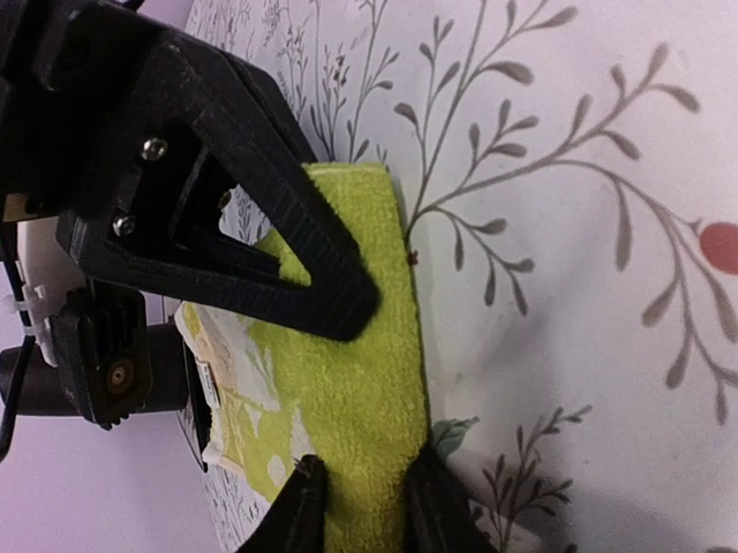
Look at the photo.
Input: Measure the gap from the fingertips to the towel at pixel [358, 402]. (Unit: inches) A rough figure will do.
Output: Roughly 1 in.
